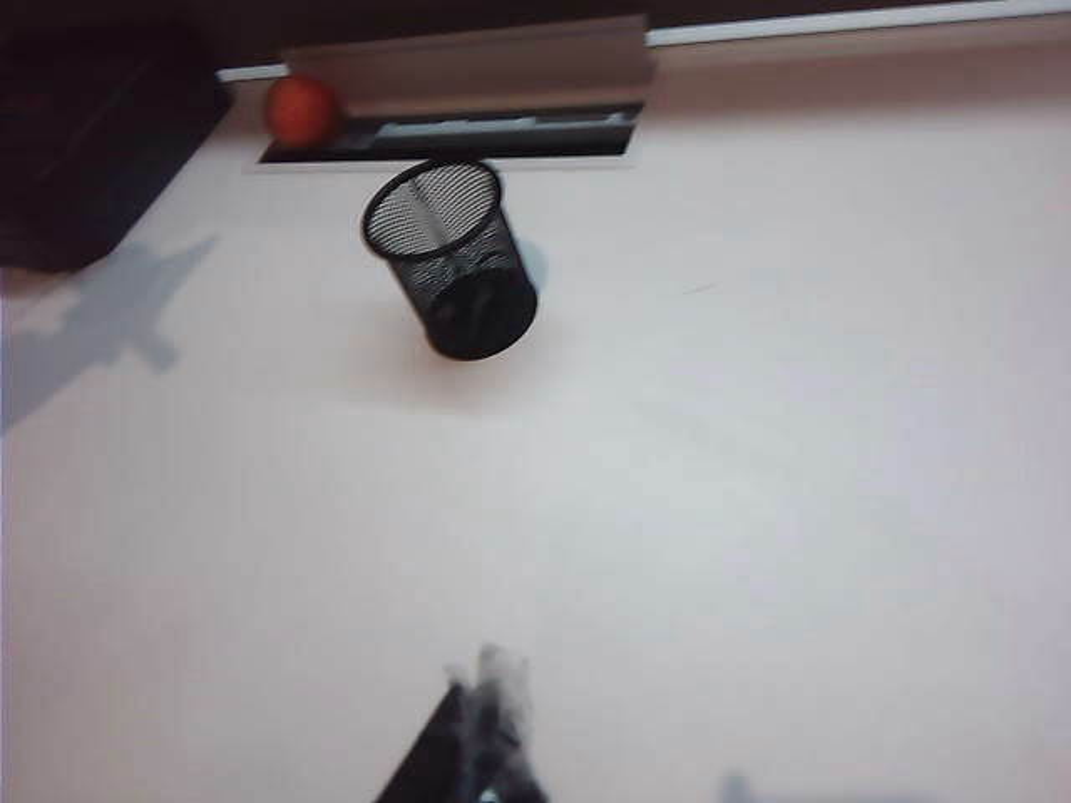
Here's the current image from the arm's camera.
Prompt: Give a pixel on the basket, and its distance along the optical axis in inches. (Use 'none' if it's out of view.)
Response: (454, 255), 17.5 inches

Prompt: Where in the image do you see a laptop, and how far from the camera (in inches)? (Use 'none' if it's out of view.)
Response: none

